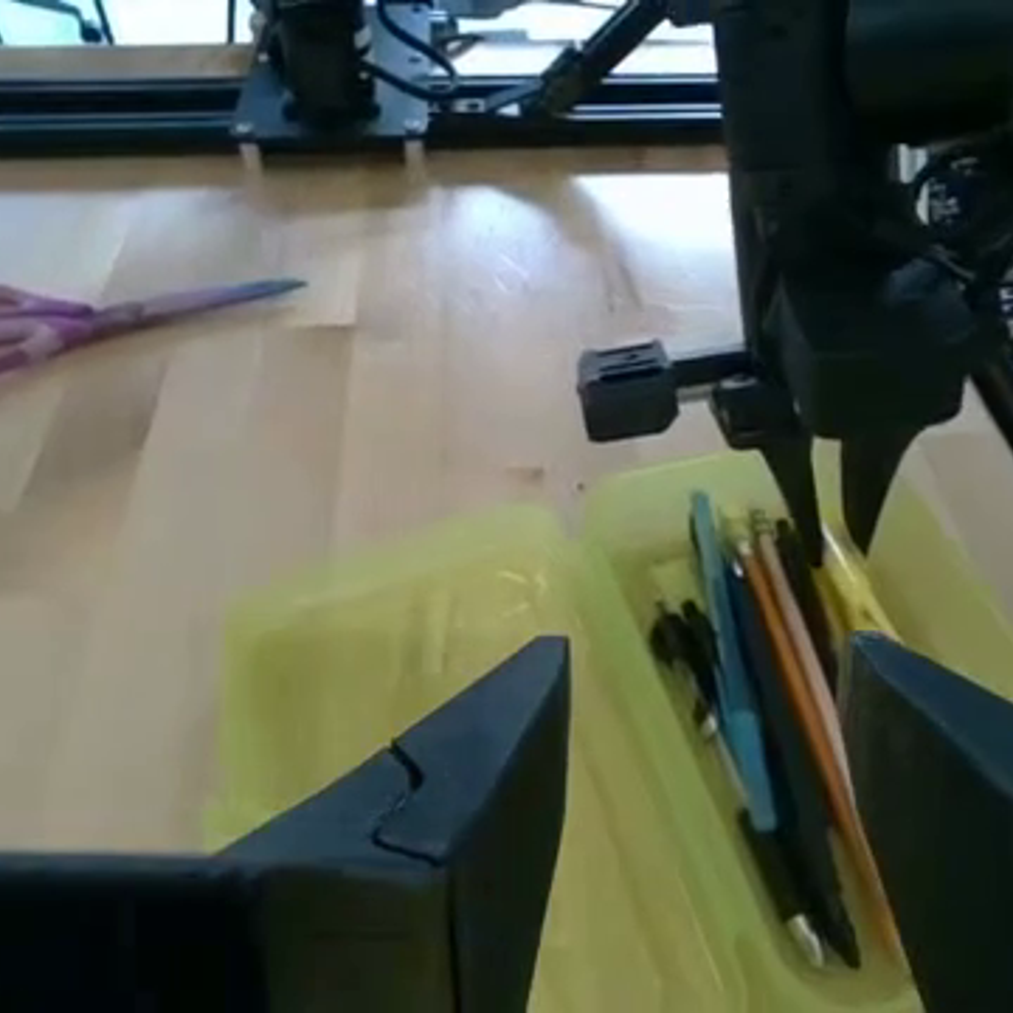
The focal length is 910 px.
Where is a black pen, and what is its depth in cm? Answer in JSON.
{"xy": [800, 800], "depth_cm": 32.1}
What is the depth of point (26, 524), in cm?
40.1
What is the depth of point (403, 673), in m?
0.36
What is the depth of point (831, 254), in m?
0.29
